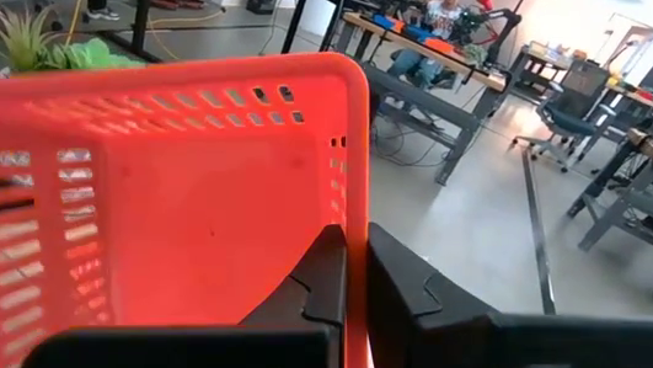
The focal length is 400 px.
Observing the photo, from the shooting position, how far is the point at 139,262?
18.8 centimetres

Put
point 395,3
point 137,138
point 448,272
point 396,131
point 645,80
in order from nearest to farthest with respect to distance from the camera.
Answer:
1. point 137,138
2. point 448,272
3. point 395,3
4. point 396,131
5. point 645,80

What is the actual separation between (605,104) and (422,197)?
9.998 feet

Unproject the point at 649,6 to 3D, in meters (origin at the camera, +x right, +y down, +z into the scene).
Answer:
(3.526, -1.938, 4.402)

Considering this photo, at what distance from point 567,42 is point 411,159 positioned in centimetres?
294.5

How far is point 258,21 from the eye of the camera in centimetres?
574.4

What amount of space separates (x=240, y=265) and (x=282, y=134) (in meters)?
0.064

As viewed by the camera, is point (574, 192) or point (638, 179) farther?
point (574, 192)

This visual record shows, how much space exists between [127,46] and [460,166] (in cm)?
320.0

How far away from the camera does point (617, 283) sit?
2.820 metres

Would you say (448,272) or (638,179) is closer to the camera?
(448,272)

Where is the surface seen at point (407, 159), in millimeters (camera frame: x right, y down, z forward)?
(690, -213, 3433)

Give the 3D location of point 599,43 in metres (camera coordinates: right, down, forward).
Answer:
(3.165, -1.632, 4.666)

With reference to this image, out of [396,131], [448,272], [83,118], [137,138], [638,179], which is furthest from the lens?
[396,131]

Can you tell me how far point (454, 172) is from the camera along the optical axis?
3.511m

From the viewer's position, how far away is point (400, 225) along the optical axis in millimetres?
2503

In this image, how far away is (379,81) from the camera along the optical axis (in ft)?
10.879

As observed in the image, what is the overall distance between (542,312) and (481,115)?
153.8cm

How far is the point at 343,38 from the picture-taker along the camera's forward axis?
360.9 centimetres

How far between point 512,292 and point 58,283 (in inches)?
98.17

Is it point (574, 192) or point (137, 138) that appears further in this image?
point (574, 192)

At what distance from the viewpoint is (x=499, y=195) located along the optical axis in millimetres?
3446

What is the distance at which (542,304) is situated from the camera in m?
2.295
